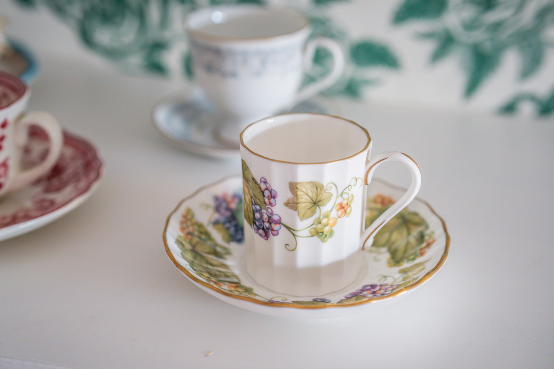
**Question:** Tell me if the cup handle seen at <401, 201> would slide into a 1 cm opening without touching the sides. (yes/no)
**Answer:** No.

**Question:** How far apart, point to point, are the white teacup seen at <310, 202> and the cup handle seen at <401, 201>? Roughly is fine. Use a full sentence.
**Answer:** The segment joining the white teacup seen at <310, 202> and the cup handle seen at <401, 201> has a length of 4 cm.

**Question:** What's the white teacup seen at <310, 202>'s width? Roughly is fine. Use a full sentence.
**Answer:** From the image, the width of the white teacup seen at <310, 202> is estimated at 8 cm.

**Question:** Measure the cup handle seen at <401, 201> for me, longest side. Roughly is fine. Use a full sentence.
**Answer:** The longest measurement of the cup handle seen at <401, 201> is around 4 cm.

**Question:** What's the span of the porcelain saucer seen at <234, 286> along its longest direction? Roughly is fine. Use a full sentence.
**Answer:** Judging from the image, the porcelain saucer seen at <234, 286> is about 13 cm long.

